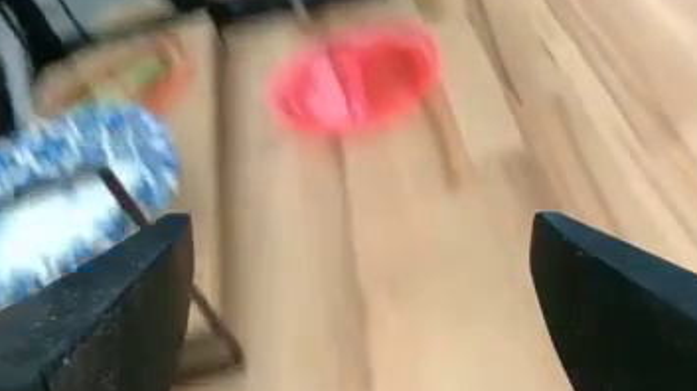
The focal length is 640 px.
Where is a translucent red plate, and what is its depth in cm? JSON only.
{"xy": [360, 79], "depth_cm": 58.9}
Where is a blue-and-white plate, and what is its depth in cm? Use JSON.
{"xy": [18, 234], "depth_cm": 44.7}
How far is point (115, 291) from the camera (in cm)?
7.4
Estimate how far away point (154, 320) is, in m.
0.085
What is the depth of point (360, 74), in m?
0.597
